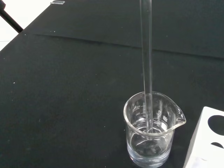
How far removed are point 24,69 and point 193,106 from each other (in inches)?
14.59

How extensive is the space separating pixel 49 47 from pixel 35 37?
0.067m

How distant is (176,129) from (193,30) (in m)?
0.305

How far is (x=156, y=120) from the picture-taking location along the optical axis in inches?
12.51

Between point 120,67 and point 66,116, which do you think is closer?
point 66,116

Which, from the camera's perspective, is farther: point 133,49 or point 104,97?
point 133,49

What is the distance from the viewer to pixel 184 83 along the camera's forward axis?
0.429m

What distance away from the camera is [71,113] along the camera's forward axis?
398mm

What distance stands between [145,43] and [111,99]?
0.190 metres

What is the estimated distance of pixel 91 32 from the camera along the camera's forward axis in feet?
1.900

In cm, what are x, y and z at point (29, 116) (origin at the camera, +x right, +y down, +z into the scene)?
(-15.4, 6.1, 40.0)

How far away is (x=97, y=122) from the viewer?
381 millimetres

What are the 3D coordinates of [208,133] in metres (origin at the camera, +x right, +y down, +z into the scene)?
(0.112, 0.058, 0.254)

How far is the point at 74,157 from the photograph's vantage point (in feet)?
1.110

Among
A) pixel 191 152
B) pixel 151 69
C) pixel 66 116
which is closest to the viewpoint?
pixel 191 152

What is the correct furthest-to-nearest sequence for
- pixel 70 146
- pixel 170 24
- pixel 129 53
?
pixel 170 24
pixel 129 53
pixel 70 146

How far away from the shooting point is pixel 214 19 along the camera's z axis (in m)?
0.581

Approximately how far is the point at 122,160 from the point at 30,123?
0.178m

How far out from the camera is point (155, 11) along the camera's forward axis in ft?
2.076

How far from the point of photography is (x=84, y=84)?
1.468ft

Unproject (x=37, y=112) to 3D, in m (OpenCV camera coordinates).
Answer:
(-0.143, 0.053, 0.406)

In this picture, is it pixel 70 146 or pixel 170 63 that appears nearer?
pixel 70 146

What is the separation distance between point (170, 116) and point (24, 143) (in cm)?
24.4
